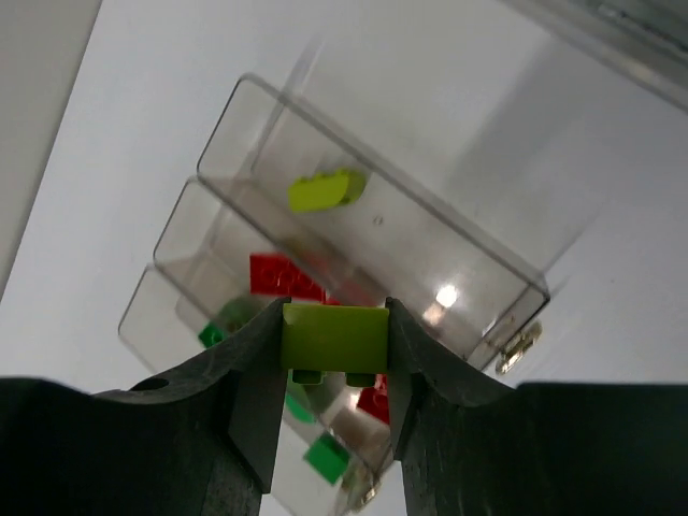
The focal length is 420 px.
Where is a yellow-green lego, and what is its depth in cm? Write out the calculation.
Pixel: (318, 192)
Edge pixels: (288, 198), (365, 182)
Size in pixels = √((365 − 288)² + (198 − 182)²) = 79 px
Real size ≈ 5.6 cm
Depth = focal length × real size / size in pixels = 420 × 5.6 / 79 = 29.8 cm
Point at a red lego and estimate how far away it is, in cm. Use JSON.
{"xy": [275, 276], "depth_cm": 31.9}
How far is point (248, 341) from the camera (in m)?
0.101
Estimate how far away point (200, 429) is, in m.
0.063
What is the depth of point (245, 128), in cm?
32.5
